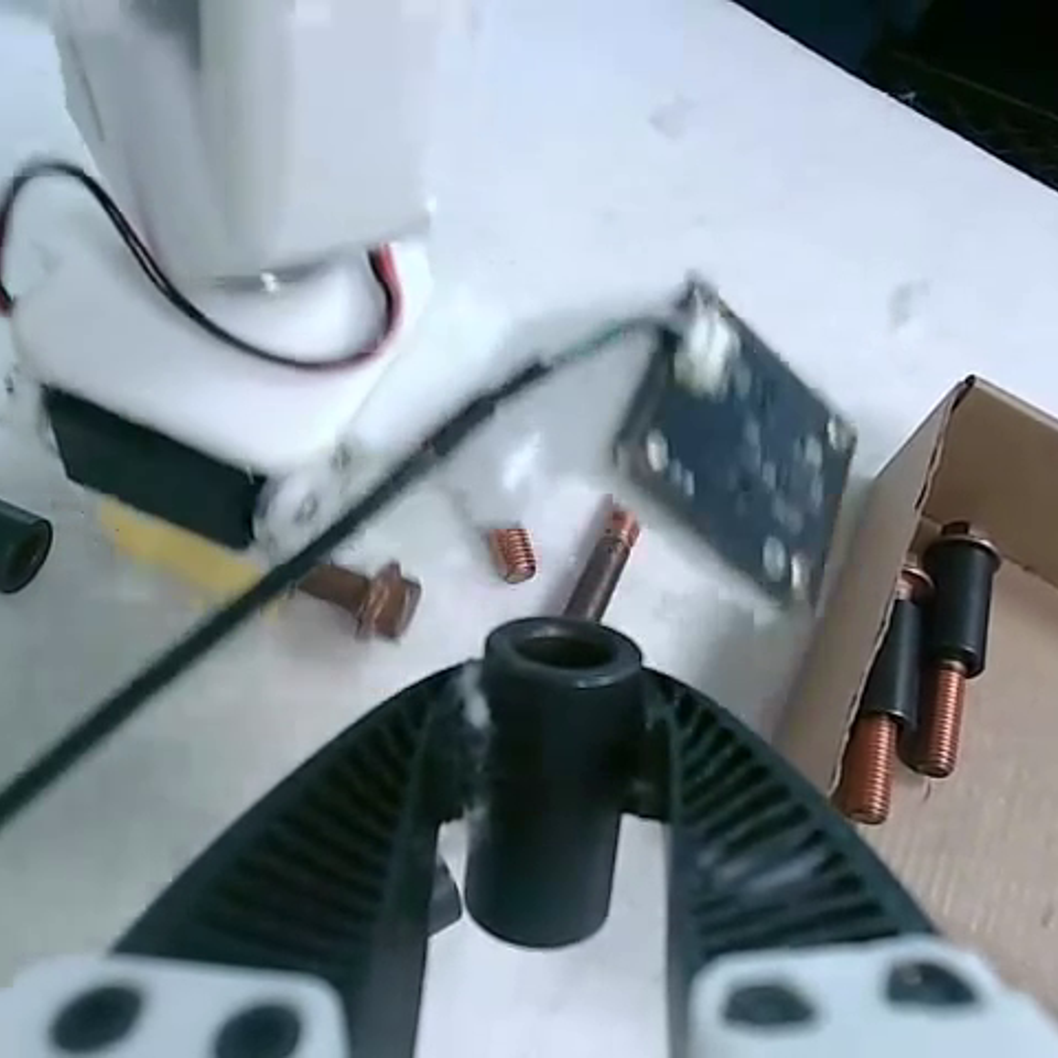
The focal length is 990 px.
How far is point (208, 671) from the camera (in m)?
0.223
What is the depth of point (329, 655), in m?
0.232
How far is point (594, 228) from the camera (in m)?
0.335
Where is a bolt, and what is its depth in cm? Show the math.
Location: (962, 560)
Endpoints: (926, 647), (985, 653)
Size in pixels = sqrt((985 - 926)**2 + (653 - 647)**2) = 59 px
Actual size ~ 1.5 cm
Distance from the camera = focal length * actual size / size in pixels = 990 * 1.5 / 59 = 25.2 cm
